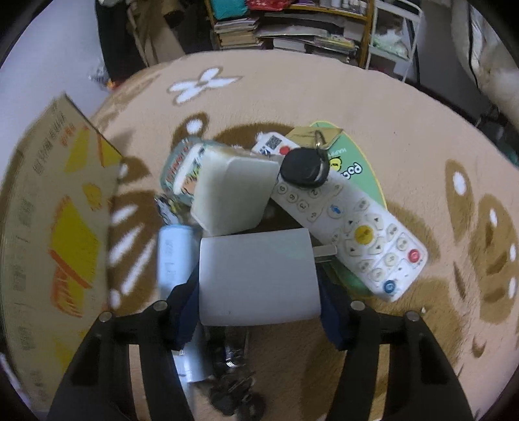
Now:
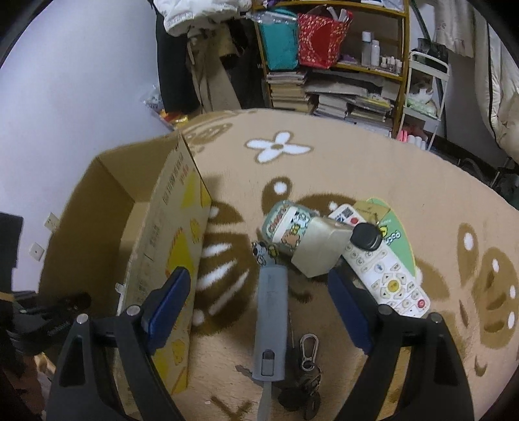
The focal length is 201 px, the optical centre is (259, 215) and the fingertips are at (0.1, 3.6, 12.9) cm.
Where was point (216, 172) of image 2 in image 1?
[130, 126]
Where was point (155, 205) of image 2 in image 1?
[21, 179]
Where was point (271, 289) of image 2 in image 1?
[169, 259]
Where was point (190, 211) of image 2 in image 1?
[81, 175]
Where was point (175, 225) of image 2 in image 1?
[58, 195]
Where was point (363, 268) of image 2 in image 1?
[310, 215]
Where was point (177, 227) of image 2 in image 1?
[61, 197]
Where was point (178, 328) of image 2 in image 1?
[85, 315]
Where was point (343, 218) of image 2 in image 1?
[268, 149]
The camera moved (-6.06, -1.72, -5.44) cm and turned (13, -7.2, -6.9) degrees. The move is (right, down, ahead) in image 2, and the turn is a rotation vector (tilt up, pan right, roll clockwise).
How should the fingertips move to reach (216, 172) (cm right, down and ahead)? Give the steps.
Match in image 1: (130, 126)
Lens distortion: too large to triangulate
Depth by eye ~ 30.2 cm
Right of the camera ~ -6.7 cm
Down from the camera ~ -6.6 cm
Offset = (right, down, depth) - fingertips = (-6.7, -6.6, 30.2) - (0.1, 3.6, 12.9) = (-6.8, -10.2, 17.3) cm
Between the fingers? no
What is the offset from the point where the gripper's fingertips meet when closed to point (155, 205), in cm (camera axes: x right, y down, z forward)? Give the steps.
Match in image 1: (21, 179)
Lens distortion: too large to triangulate
Depth by eye ~ 13.5 cm
Right of the camera ~ -7.8 cm
Down from the camera ~ -0.7 cm
Offset = (right, down, depth) - fingertips = (-7.8, -0.7, 13.5) - (0.1, 3.6, 12.9) = (-7.9, -4.3, 0.6) cm
Between the fingers? no
